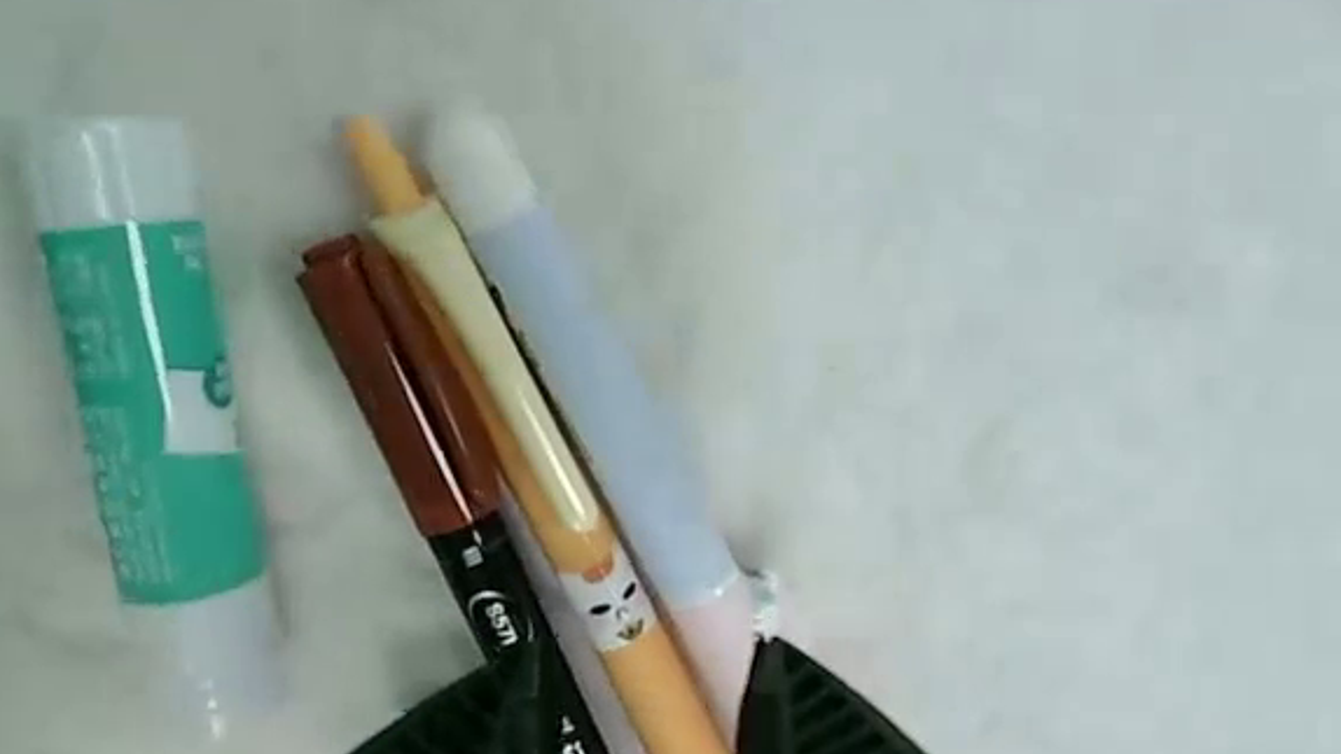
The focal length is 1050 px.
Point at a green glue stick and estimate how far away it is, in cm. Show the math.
Pixel: (148, 412)
Edges: (100, 118), (218, 730)
Size in pixels = sqrt((218 - 100)**2 + (730 - 118)**2) = 623 px
True size ~ 8.4 cm
Distance from the camera = focal length * true size / size in pixels = 1050 * 8.4 / 623 = 14.2 cm
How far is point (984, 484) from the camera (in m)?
0.16
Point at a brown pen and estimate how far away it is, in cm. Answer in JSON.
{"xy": [466, 584], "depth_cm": 15.4}
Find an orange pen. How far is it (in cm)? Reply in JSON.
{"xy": [559, 540], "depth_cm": 15.1}
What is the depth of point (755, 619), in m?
0.16
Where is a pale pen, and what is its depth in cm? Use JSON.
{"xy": [594, 421], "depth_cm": 15.5}
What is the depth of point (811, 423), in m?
0.16
